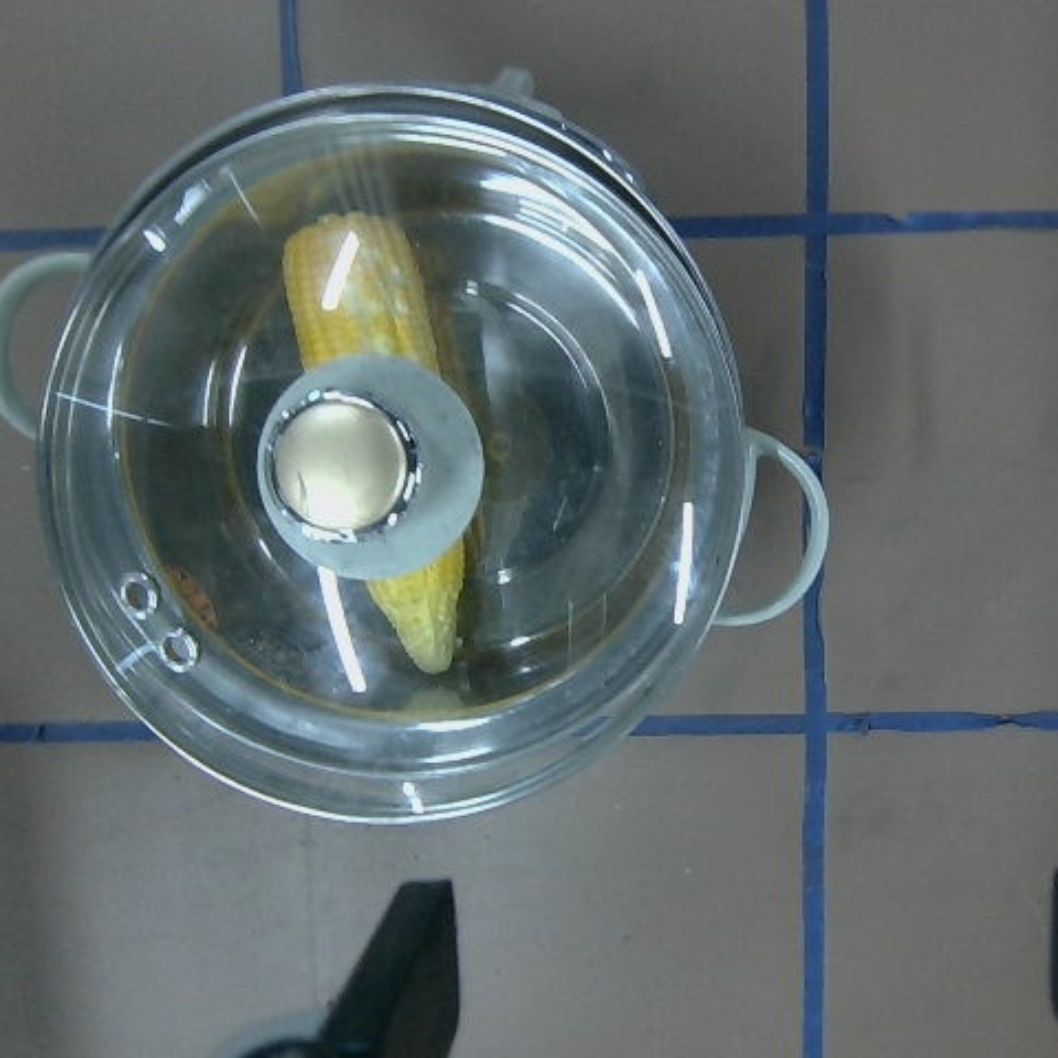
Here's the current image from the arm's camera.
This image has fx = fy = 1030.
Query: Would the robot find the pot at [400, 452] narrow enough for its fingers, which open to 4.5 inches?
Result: No.
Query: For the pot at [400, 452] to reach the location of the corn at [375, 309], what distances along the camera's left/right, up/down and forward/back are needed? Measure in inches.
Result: 1.4 inches left, then 2.4 inches up, then 4.0 inches forward.
